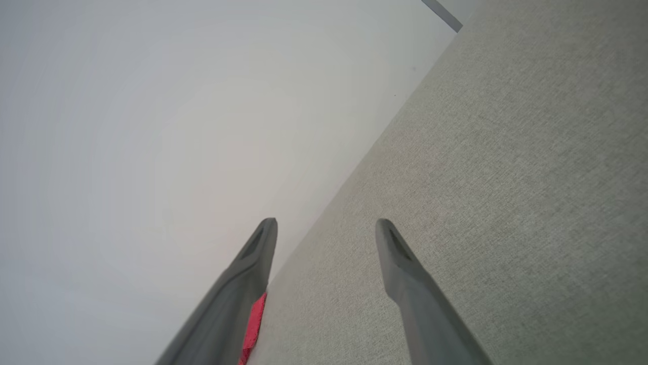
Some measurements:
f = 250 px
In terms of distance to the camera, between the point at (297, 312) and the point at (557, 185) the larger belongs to the point at (297, 312).
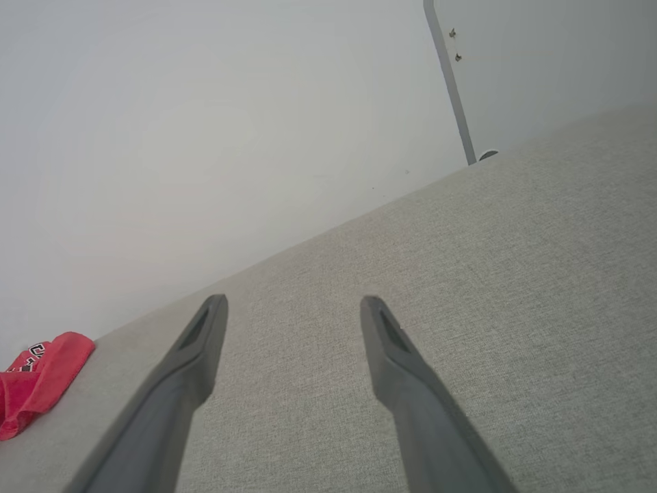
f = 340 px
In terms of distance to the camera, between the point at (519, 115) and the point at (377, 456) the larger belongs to the point at (519, 115).
